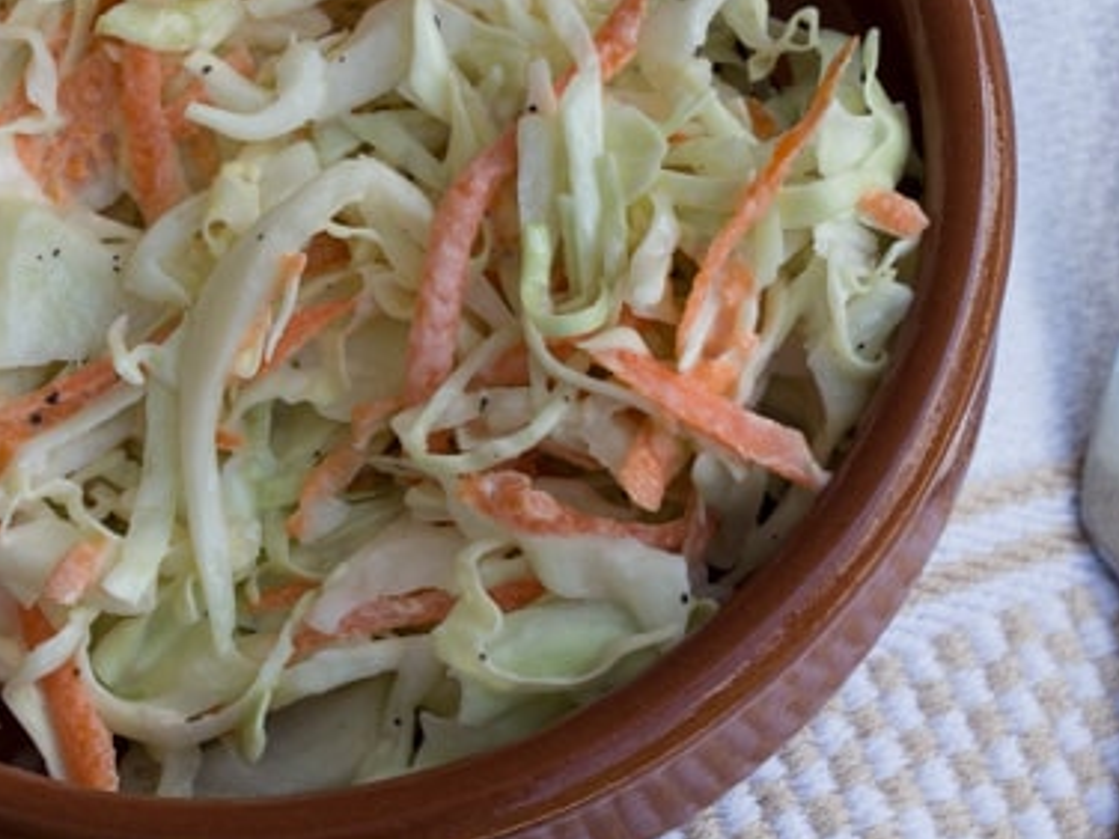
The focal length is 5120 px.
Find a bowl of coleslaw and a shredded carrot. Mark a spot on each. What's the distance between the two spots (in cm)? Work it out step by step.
Bowl of coleslaw: at (290, 239), depth ≈ 43.8 cm
Shredded carrot: at (754, 209), depth ≈ 43.7 cm
Offset across the image ≈ 4.0 cm
Depth offset = 43.8 - 43.7 = 0.1 cm
Straight-line distance = √(offset across the image² + depth offset²) = √(4.0² + 0.1²) = 4.0 cm
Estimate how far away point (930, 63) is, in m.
0.451
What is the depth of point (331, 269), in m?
0.445
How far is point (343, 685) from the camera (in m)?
0.444
